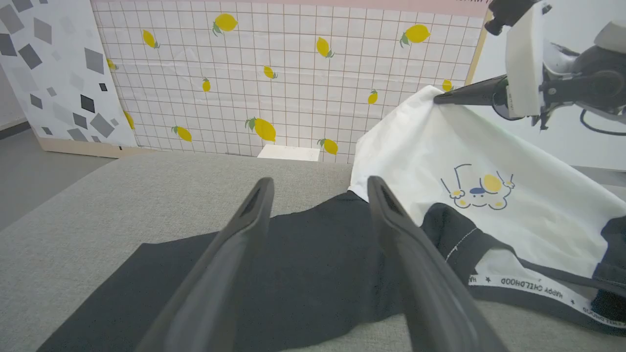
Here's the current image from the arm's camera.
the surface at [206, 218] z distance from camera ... 27.9 cm.
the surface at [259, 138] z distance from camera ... 94.0 cm.
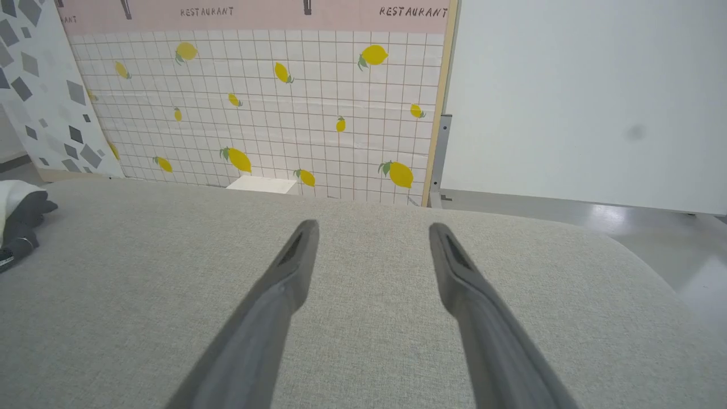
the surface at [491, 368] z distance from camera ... 6.0 cm.
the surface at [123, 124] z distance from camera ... 102.6 cm.
